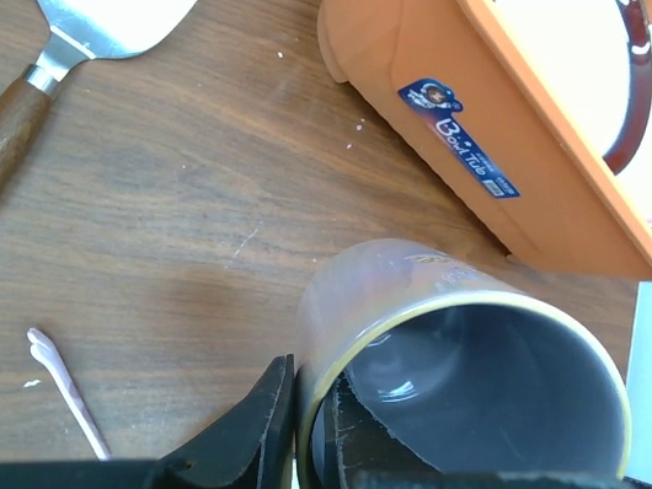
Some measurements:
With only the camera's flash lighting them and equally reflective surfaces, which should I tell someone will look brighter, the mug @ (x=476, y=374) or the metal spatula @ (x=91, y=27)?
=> the mug
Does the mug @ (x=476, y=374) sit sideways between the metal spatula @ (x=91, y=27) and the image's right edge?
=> yes
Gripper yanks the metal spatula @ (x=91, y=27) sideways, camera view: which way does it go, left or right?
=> right
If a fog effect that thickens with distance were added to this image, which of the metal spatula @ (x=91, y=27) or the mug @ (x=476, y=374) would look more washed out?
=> the metal spatula
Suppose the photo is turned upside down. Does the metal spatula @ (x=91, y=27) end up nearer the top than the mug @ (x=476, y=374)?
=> no
